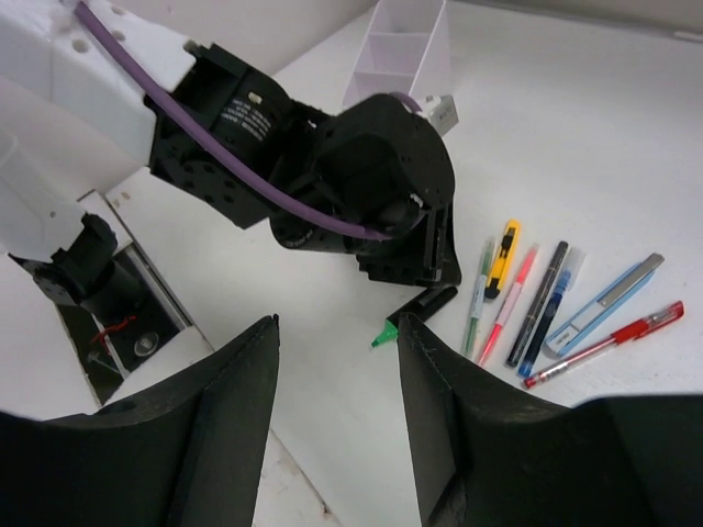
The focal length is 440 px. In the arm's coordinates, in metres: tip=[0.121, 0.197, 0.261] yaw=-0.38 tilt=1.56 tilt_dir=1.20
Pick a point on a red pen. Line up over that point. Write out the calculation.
Red pen: pixel (645, 326)
Spot straight below the gripper: (433, 485)
Gap right in the image ≈ 0.190 m
Gap up in the image ≈ 0.107 m
Image right, in the arm's axes = (cos(yaw), sin(yaw)) = (cos(-0.38), sin(-0.38)) = (0.929, -0.371)
Image up, in the arm's axes = (-sin(yaw), cos(yaw)) = (0.371, 0.929)
Move = gap right × image right + gap up × image up = 0.190 × (0.929, -0.371) + 0.107 × (0.371, 0.929) = (0.216, 0.029) m
Target = tip + move = (0.121, 0.197) + (0.216, 0.029) = (0.337, 0.226) m
Distance to move = √(0.216² + 0.029²) = 0.218 m
Lined up before the move (within 0.02 m)? 0.218 ≥ 0.02, so no
